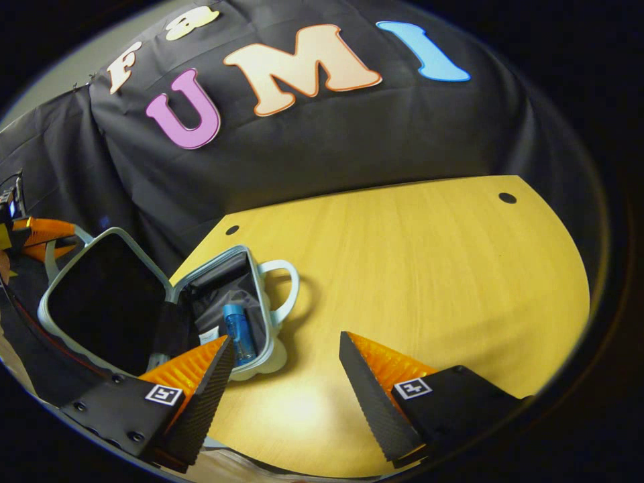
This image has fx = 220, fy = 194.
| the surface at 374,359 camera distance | 0.11 metres. |
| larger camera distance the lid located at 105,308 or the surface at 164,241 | The surface at 164,241. |
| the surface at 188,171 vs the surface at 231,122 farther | The surface at 188,171. |
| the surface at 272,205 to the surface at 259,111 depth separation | 0.29 metres. |
